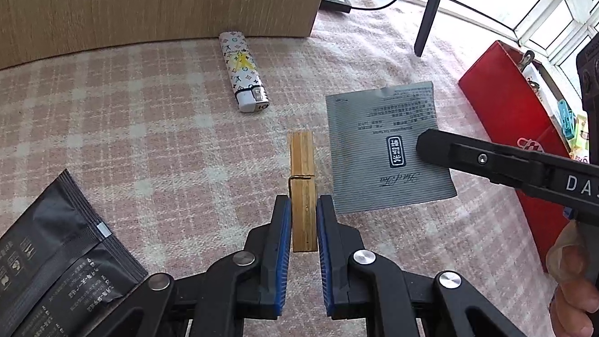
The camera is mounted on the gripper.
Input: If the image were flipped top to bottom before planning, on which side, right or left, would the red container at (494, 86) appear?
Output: right
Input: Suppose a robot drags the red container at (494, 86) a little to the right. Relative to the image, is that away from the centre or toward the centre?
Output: away from the centre
